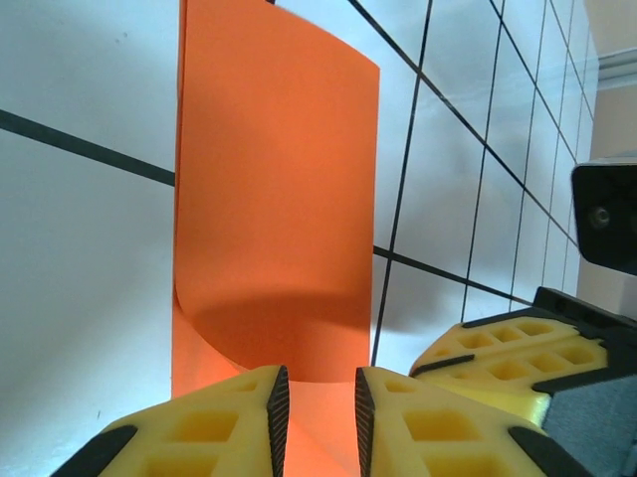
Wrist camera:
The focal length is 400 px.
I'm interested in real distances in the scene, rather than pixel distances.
[request] What's the distance between the spot at (x=483, y=409) and the spot at (x=335, y=249)?
[reply] 103 millimetres
[request] Tell me how far into the scene the spot at (x=335, y=249) sits, measured from the camera.
[reply] 167 millimetres
[request] What depth does the camera see the spot at (x=316, y=340) at?
[reply] 160 millimetres
[request] In three-dimensional space, how far apart are the spot at (x=118, y=428) and the spot at (x=316, y=340)?
[reply] 102 millimetres
[request] Depth to the spot at (x=610, y=220), please.
[reply] 143 millimetres
